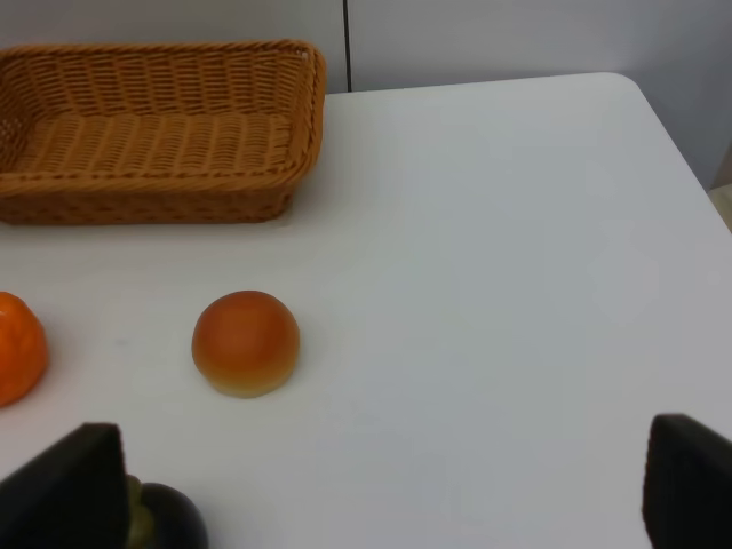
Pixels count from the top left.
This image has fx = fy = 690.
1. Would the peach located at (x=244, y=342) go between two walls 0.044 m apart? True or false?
false
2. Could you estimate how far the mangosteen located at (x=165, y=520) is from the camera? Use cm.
33.9
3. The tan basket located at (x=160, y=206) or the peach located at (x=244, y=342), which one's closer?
peach
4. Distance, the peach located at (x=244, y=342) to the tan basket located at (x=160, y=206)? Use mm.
167
